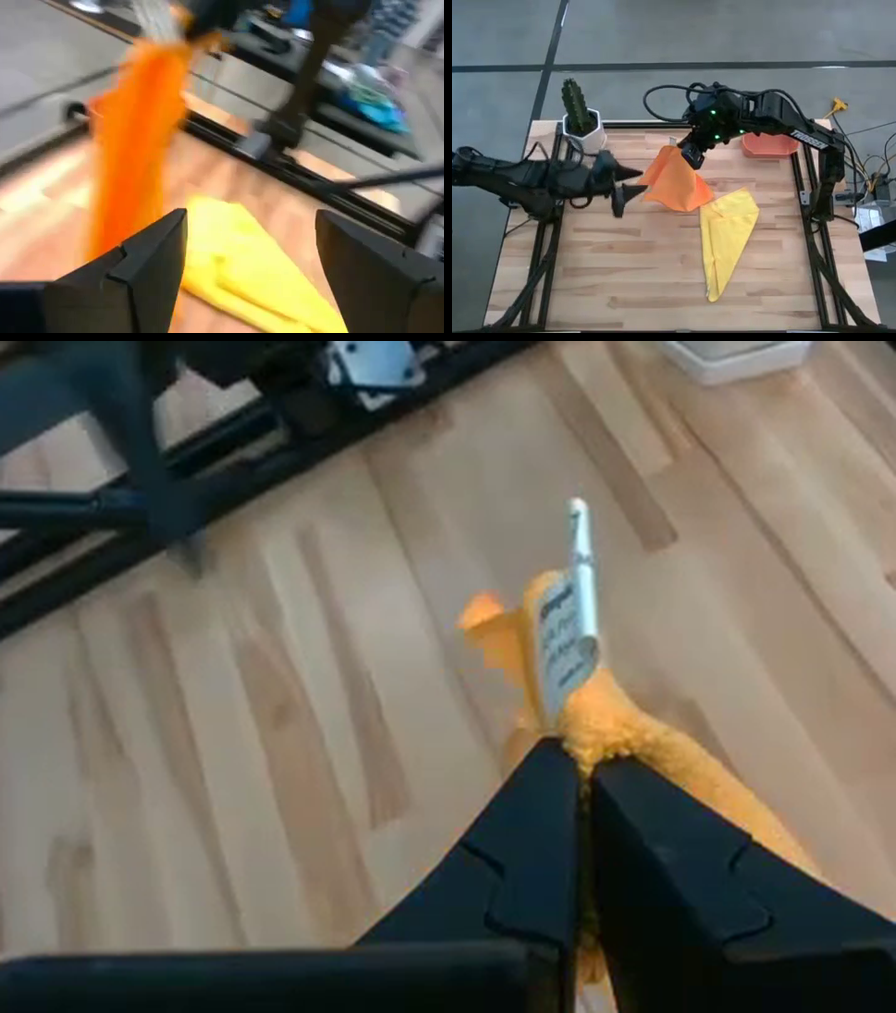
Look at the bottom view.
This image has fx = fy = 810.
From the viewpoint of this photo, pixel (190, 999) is 36 mm away.
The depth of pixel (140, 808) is 570 mm.
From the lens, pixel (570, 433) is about 556 mm away.
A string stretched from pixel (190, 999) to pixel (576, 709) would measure 71 mm.
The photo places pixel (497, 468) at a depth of 567 mm.
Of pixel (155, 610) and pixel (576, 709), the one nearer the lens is pixel (576, 709).
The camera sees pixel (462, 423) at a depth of 591 mm.
